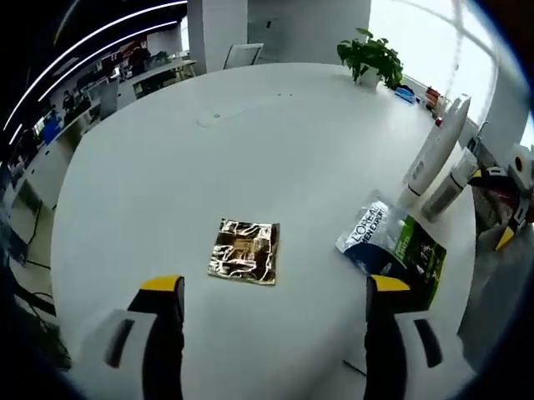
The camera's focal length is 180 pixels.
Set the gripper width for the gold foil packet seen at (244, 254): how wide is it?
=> 6.3 centimetres
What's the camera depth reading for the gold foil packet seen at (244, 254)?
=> 16.6 centimetres
